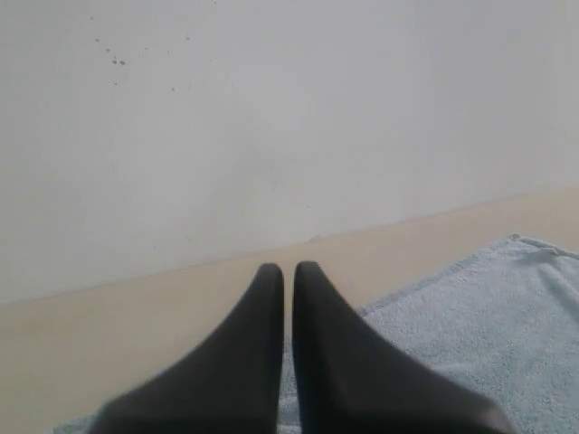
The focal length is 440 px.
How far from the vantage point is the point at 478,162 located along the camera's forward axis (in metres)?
0.871

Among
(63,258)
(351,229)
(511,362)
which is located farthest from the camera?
(351,229)

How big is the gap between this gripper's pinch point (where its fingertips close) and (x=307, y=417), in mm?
35

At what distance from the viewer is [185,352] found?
507mm

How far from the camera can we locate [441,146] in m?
0.822

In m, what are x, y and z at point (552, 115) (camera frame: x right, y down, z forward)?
(0.526, -0.162, 0.896)

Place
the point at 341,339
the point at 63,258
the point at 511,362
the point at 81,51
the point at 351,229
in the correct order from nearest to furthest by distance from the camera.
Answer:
the point at 341,339, the point at 511,362, the point at 81,51, the point at 63,258, the point at 351,229

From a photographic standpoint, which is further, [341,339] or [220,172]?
[220,172]

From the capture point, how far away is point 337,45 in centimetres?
68.3

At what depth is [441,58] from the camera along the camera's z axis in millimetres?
755

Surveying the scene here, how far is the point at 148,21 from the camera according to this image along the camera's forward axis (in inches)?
22.92

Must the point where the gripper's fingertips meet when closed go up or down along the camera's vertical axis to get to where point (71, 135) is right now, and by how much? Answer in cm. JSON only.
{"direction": "up", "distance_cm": 11.3}

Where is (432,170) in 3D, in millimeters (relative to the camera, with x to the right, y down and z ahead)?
(271, -49, 835)

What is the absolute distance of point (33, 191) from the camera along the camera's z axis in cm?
59.1

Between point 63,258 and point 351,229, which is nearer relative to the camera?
point 63,258

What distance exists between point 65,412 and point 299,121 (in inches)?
19.01

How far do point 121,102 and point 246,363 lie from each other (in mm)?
593

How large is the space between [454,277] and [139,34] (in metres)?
0.544

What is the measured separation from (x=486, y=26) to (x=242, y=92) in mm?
441

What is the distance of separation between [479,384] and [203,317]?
324 millimetres

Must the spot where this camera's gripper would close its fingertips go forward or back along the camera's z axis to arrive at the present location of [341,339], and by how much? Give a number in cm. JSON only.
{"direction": "back", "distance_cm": 4.2}

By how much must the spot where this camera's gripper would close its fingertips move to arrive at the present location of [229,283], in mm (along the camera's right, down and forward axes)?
(-87, 95, 532)

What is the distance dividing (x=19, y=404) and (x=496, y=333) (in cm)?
51.1

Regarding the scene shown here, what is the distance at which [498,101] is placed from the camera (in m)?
0.834

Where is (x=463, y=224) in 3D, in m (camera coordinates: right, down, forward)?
(0.325, 0.051, 0.827)

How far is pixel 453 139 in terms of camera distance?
827 mm

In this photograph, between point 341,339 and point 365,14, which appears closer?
point 341,339
